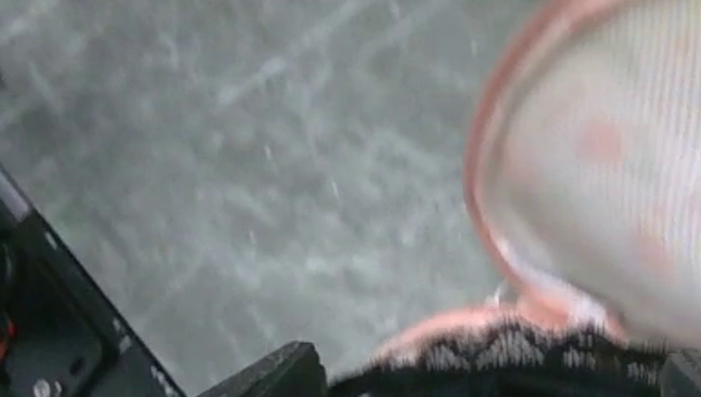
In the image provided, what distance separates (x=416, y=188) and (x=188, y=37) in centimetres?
17.9

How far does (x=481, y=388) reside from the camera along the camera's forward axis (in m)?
0.28

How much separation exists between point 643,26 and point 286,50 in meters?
0.23

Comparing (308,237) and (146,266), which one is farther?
(146,266)

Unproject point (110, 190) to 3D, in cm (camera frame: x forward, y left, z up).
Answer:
(48.0, 13.0, 0.3)

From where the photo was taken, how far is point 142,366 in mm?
430

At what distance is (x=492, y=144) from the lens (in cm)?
31.3

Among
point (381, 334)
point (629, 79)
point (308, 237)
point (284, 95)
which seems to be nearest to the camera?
point (629, 79)

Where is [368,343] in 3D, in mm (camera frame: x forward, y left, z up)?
(370, -9, -67)

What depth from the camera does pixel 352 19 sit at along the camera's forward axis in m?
0.43

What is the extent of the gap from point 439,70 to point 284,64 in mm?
91

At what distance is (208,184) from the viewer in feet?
1.46

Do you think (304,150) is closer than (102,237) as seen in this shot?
Yes

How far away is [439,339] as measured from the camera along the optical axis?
0.31m

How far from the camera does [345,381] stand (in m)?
0.32

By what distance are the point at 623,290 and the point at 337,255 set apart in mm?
159

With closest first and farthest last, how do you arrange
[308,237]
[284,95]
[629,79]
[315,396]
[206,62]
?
[315,396] → [629,79] → [308,237] → [284,95] → [206,62]

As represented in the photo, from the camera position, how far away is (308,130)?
16.65 inches

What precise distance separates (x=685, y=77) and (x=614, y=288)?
3.33 inches

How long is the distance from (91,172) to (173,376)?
0.14 metres

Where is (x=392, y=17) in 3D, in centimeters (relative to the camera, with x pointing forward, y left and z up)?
(41.7, -2.3, 9.2)

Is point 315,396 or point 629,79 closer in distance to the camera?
point 315,396

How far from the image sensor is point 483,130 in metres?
0.31
